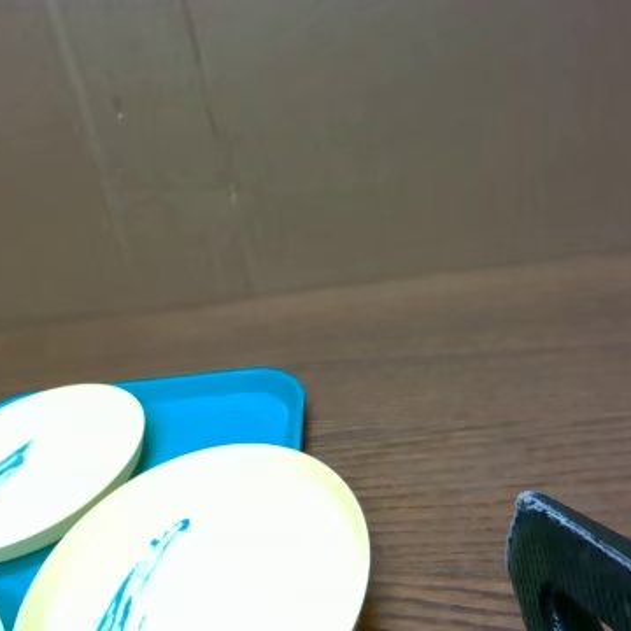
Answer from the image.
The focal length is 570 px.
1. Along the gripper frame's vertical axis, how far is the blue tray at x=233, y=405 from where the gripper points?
Down: 18.5 centimetres
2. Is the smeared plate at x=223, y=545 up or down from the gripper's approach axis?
Down
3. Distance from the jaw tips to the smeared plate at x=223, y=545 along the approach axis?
Roughly 16.6 centimetres
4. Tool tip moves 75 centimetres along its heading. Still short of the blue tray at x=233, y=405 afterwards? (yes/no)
No
